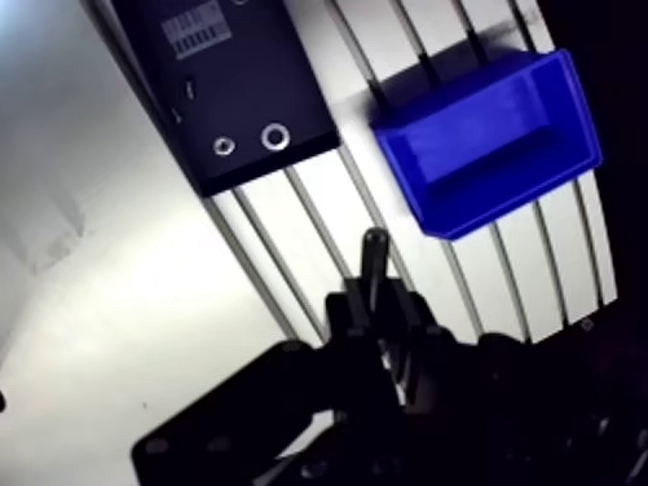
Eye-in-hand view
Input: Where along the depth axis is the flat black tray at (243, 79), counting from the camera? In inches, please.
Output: The depth is 15.4 in.
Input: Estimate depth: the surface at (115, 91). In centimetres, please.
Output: Somewhere near 38.3 cm.
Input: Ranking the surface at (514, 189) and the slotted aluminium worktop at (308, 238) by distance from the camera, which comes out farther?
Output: Looks like the slotted aluminium worktop at (308, 238).
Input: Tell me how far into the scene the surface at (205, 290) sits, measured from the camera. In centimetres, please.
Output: 46.4 cm.
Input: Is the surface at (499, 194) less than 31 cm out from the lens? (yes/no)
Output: No
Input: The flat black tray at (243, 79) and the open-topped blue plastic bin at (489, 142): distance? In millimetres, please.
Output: Just about 225 mm.
